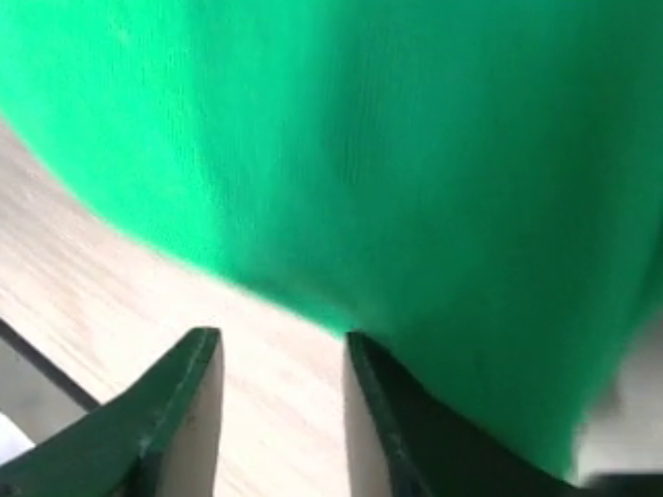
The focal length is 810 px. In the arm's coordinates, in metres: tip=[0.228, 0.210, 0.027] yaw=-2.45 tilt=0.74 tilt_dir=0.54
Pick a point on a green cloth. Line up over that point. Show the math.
Green cloth: at (430, 44)
Going straight down, the gripper lands at: (304, 325)
Gap right in the picture ≈ 0.017 m
Gap up in the picture ≈ 0.064 m
Picture right, in the arm's axes = (cos(yaw), sin(yaw)) = (cos(-2.45), sin(-2.45)) = (-0.770, -0.638)
Picture up, in the arm's axes = (-sin(yaw), cos(yaw)) = (0.638, -0.770)
Move = gap right × picture right + gap up × picture up = 0.017 × (-0.770, -0.638) + 0.064 × (0.638, -0.770) = (0.028, -0.060) m
Goal = tip + move = (0.228, 0.210) + (0.028, -0.060) = (0.256, 0.150) m
Length of the move = √(0.028² + (-0.060)²) = 0.066 m
Lined up before moving (within 0.02 m)? 0.066 ≥ 0.02, so no
